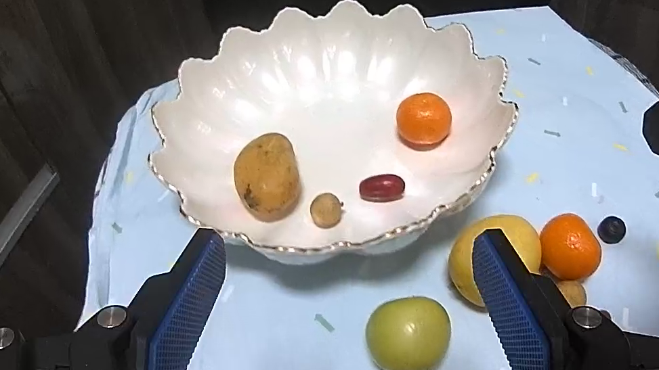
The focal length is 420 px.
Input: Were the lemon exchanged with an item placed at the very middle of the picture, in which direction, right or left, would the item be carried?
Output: Right
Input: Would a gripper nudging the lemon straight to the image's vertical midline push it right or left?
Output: Left
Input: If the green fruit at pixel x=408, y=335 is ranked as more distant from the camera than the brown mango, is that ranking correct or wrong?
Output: Wrong
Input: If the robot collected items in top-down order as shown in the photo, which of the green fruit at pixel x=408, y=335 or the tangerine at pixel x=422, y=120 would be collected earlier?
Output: The tangerine
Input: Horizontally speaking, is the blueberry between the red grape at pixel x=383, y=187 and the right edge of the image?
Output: Yes
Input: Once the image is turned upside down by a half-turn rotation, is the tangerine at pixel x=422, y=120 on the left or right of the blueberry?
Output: Right
